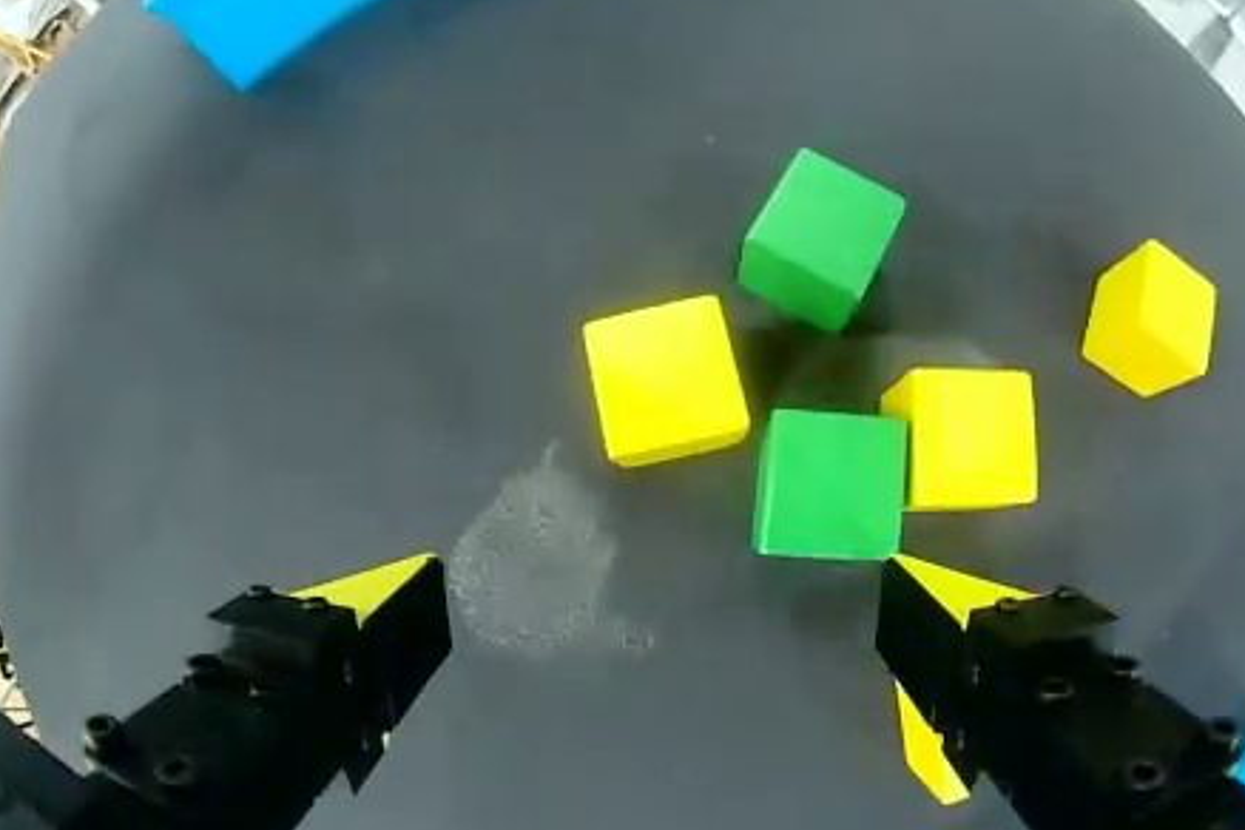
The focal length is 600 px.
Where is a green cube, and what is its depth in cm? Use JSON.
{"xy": [834, 481], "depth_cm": 11.5}
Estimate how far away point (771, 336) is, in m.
0.15
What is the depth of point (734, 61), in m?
0.18
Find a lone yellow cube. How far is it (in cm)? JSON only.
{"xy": [1149, 316], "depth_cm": 12.1}
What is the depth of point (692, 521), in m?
0.14
